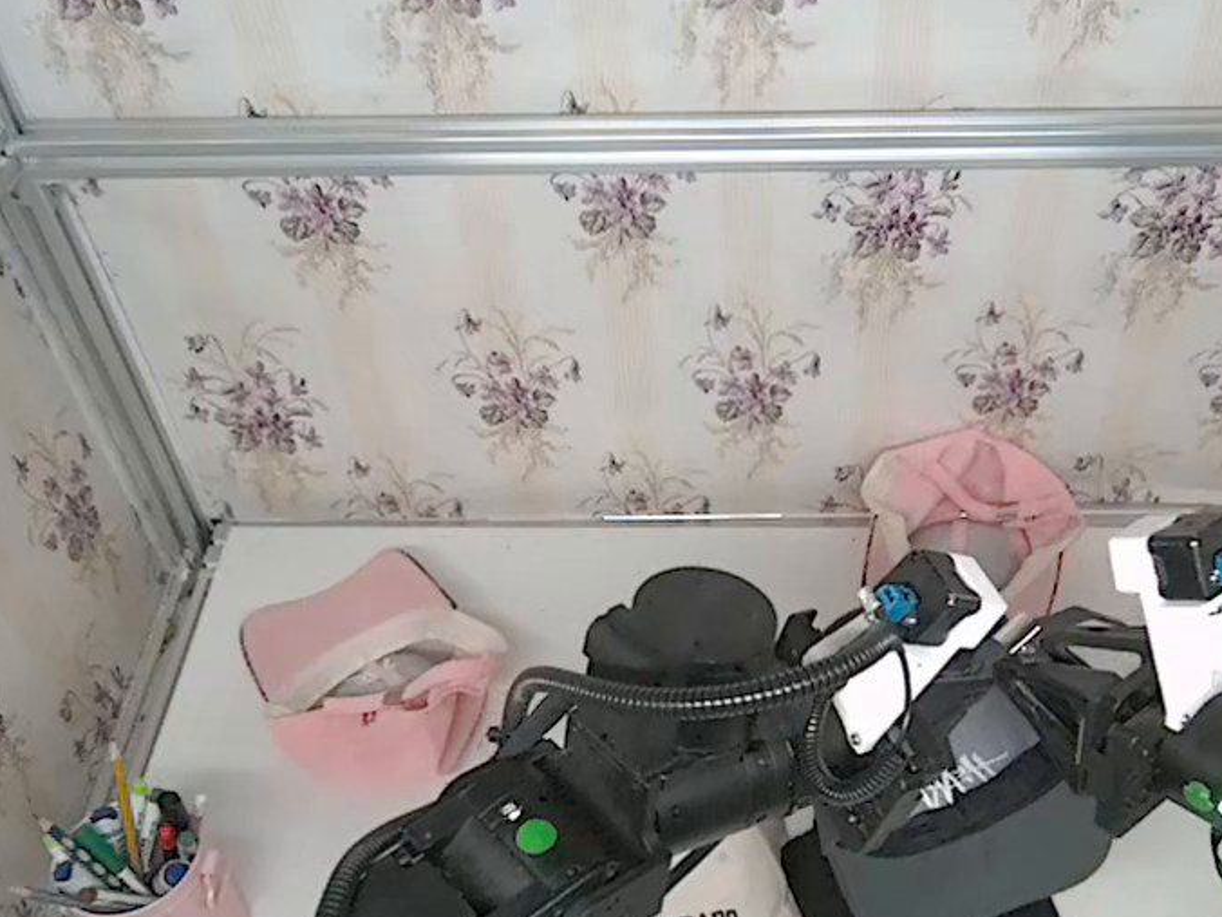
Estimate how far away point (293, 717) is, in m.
1.04
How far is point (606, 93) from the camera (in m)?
0.98
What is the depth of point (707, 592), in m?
0.52
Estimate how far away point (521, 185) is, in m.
1.03
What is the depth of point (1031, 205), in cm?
105.5
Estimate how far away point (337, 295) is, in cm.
109.7
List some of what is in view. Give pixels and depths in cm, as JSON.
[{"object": "pink cap", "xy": [380, 675], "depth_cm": 110.5}, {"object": "pink pen holder cup", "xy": [136, 869], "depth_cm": 90.6}]
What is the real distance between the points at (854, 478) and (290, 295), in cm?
51.5
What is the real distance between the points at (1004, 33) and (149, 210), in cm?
66.6
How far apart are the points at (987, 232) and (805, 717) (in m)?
0.64
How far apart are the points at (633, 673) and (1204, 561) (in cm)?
24.8
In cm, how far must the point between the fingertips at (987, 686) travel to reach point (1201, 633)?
11.8
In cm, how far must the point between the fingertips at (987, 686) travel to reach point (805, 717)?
12.5
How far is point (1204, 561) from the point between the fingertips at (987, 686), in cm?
13.9
